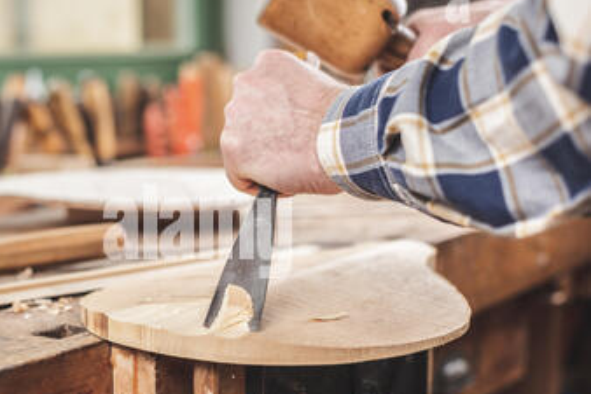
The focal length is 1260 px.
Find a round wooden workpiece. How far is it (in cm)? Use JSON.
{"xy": [296, 309], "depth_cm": 107.5}
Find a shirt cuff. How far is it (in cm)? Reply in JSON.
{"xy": [355, 144], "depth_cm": 99.1}
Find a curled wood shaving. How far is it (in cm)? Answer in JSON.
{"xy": [235, 312], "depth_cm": 103.4}
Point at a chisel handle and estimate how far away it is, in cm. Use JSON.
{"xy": [44, 247], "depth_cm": 128.5}
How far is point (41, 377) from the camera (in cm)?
98.4
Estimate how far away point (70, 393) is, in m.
1.01
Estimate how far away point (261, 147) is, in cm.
106.7
